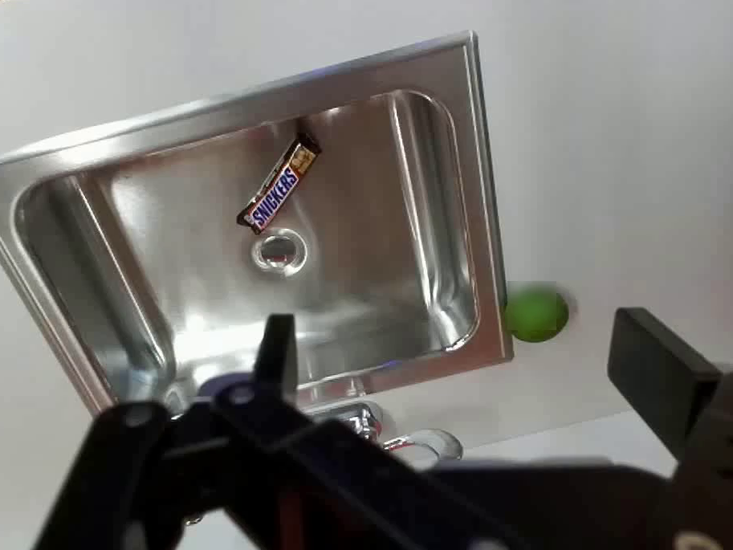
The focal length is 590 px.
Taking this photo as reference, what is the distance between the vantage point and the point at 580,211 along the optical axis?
0.598 m

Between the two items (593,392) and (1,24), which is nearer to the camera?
(1,24)

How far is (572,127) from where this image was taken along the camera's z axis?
1.818 feet

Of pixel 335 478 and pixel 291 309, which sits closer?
pixel 335 478

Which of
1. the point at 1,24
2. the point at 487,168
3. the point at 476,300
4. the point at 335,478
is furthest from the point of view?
the point at 476,300

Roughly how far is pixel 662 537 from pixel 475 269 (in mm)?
553

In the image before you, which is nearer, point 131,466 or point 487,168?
point 131,466

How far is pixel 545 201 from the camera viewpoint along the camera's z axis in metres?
0.589

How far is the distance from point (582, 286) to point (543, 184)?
13.4 centimetres

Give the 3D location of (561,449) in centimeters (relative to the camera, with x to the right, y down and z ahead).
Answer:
(23.8, 21.3, 73.1)

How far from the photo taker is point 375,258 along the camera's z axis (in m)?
0.723

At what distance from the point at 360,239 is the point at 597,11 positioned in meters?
0.341

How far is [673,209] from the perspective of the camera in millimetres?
609

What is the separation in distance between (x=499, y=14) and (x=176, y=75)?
0.920ft

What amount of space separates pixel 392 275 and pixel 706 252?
345 mm

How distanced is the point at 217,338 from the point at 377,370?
220mm

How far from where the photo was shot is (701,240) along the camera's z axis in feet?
2.069

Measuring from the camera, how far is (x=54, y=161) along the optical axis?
511mm

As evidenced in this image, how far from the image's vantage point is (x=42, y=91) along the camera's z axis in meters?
0.487

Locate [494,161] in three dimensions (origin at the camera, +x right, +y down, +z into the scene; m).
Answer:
(0.122, -0.108, 0.564)

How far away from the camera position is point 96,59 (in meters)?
0.480

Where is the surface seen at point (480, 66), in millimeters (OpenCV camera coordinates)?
(100, -185, 520)

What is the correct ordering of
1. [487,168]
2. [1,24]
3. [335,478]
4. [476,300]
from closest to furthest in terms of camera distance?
[335,478] → [1,24] → [487,168] → [476,300]
